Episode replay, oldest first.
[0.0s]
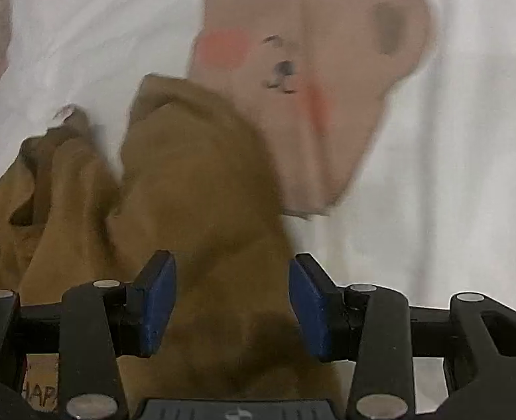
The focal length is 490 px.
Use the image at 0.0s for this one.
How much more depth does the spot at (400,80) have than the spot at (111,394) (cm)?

18.1 centimetres.

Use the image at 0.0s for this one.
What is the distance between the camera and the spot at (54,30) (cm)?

51.1 centimetres.

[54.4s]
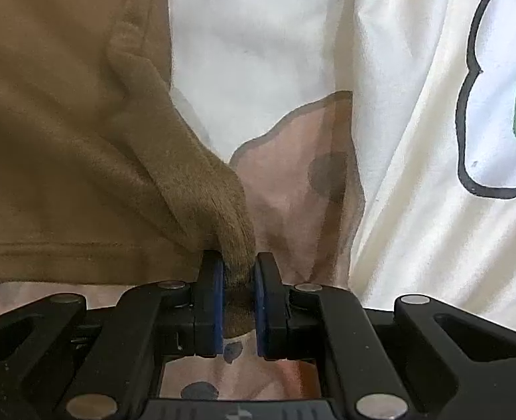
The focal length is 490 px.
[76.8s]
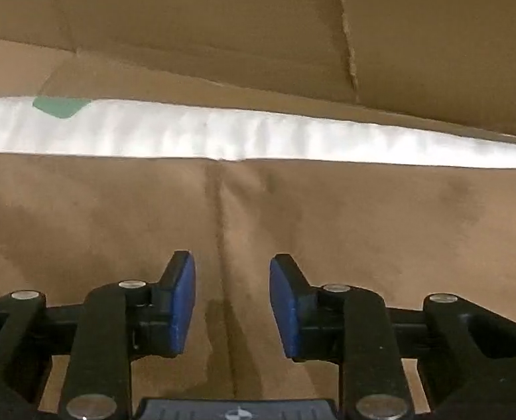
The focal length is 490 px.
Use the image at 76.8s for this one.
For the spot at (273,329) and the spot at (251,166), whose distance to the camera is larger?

The spot at (251,166).

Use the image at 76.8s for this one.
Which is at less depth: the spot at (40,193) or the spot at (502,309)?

The spot at (502,309).

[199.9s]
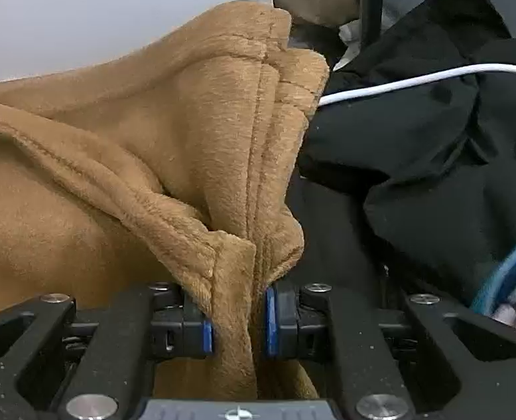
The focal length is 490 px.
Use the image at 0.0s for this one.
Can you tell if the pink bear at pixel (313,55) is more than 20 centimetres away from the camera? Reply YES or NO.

YES.

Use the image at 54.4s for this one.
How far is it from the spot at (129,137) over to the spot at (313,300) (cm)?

9.5 centimetres.

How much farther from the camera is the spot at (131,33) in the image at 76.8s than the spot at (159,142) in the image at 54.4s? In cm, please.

13.5 centimetres.

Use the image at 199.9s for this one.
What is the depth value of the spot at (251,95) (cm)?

12.3 centimetres.

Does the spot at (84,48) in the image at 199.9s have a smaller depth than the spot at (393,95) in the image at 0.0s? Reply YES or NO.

NO.

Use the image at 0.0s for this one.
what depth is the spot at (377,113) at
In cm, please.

24.6 centimetres.

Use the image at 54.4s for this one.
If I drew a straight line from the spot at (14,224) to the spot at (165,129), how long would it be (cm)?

8.0 centimetres.

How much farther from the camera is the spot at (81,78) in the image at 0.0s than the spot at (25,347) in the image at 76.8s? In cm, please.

38.7 centimetres.

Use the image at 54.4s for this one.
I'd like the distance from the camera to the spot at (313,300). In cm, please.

9.9 centimetres.

